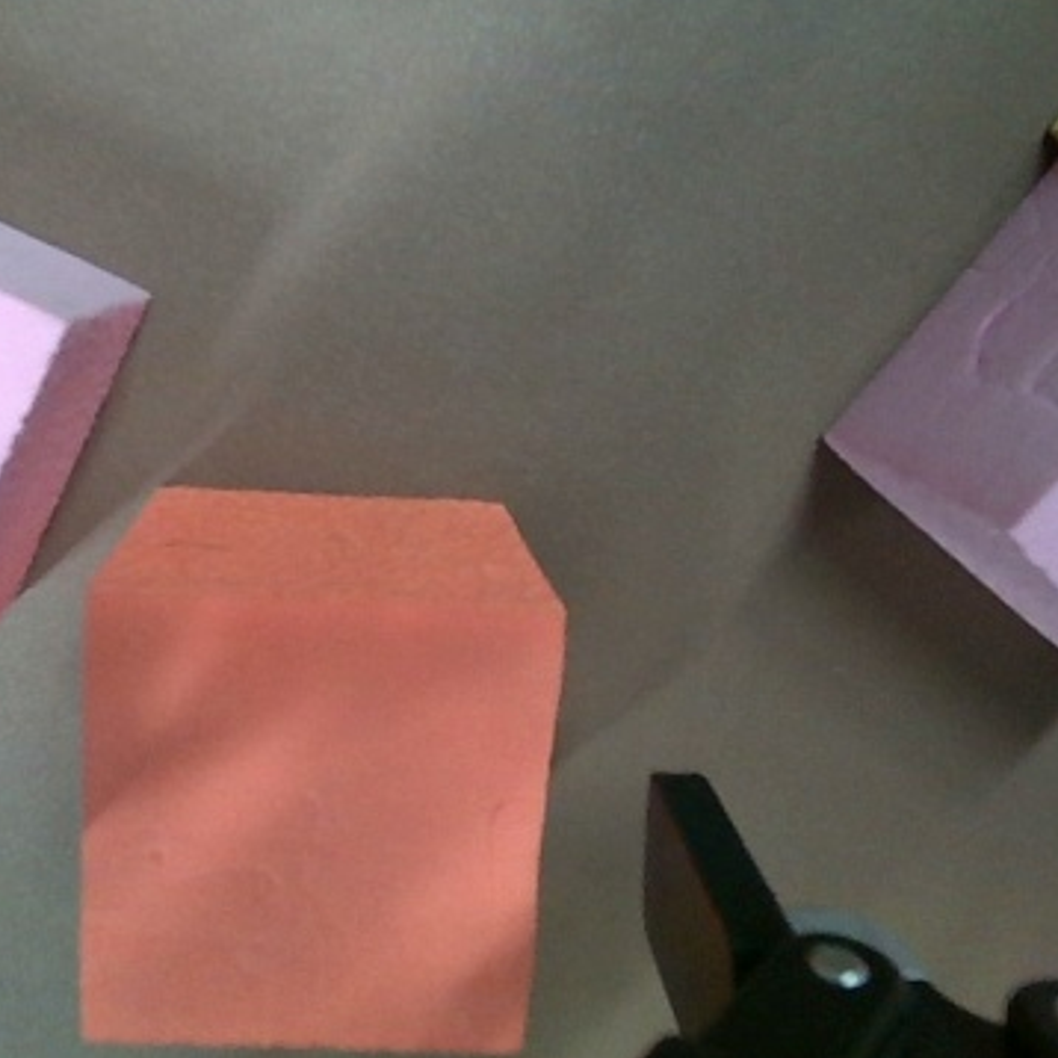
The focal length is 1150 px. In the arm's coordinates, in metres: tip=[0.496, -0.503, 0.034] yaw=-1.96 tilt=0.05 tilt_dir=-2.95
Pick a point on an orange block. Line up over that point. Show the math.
Orange block: at (323, 775)
Spot straight below the gripper: (315, 833)
Offset right in the image: about 0.001 m
Offset up in the image: about 0.018 m
Image right, in the arm's axes = (cos(yaw), sin(yaw)) = (cos(-1.96), sin(-1.96)) = (-0.379, -0.925)
Image up, in the arm's axes = (-sin(yaw), cos(yaw)) = (0.925, -0.379)
Move = offset right * image right + offset up * image up = 0.001 * (-0.379, -0.925) + 0.018 * (0.925, -0.379) = (0.016, -0.008) m
Target = tip + move = (0.496, -0.503) + (0.016, -0.008) = (0.512, -0.511) m
Distance to move = sqrt(0.016^2 + (-0.008)^2) = 0.018 m
Lined up already (within 0.02 m)? 0.018 < 0.02, so yes
